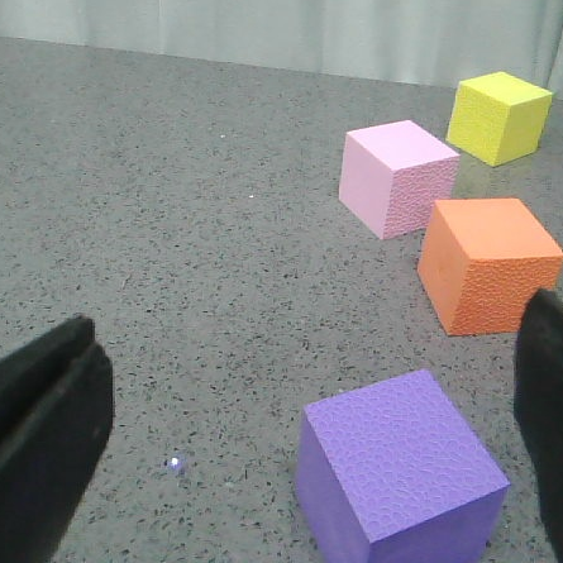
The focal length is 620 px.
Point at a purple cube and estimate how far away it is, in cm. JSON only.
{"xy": [400, 486], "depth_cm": 22.6}
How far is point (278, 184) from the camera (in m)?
0.502
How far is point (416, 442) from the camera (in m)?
0.242
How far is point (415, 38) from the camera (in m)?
0.690
